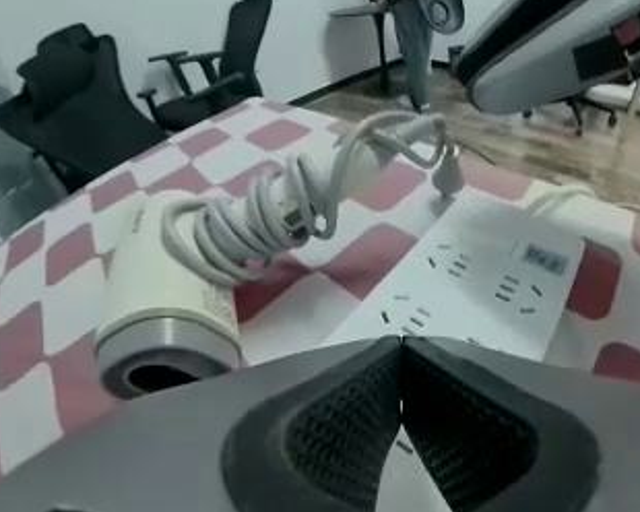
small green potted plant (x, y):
Not in the image
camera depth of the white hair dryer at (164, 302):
0.150 m
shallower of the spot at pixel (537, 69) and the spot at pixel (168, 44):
The spot at pixel (537, 69)
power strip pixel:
(490, 277)
